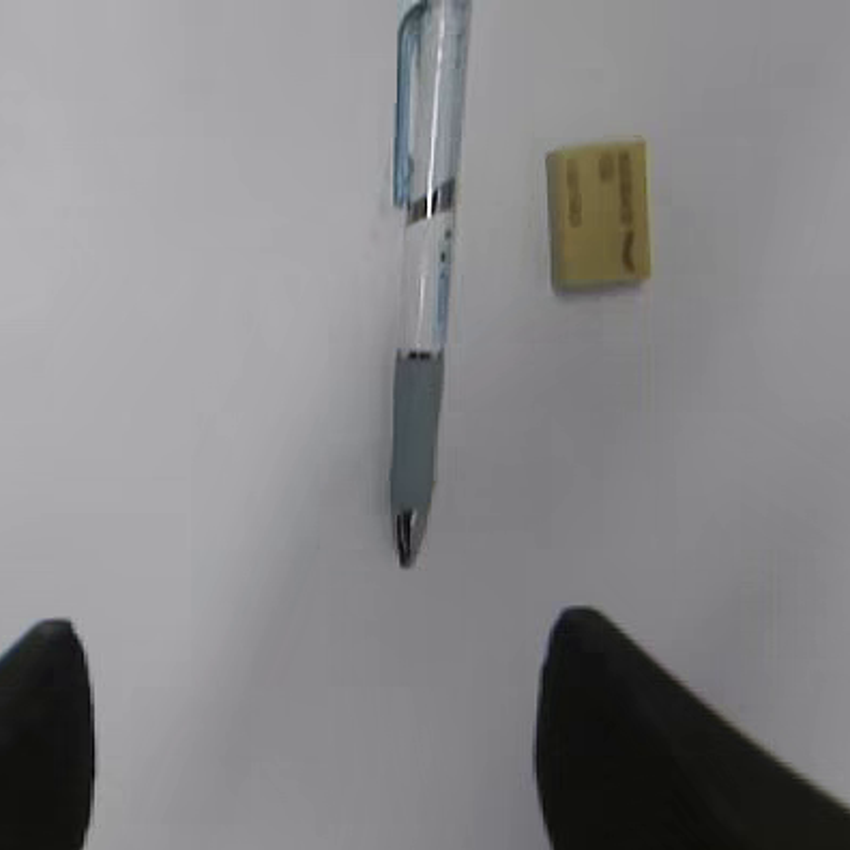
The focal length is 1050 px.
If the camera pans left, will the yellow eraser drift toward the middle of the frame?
no
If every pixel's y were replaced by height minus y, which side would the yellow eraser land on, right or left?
right
